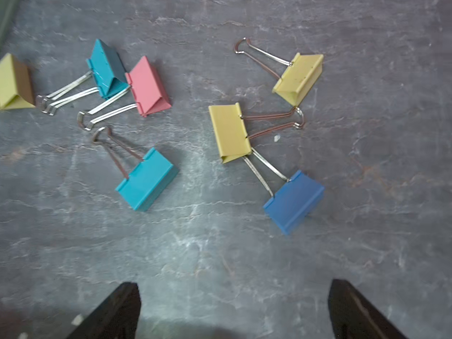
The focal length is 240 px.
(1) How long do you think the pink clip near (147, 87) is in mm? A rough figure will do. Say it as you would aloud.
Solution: fifty-three millimetres
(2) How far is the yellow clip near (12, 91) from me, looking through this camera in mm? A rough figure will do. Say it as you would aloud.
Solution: two hundred fifty-two millimetres
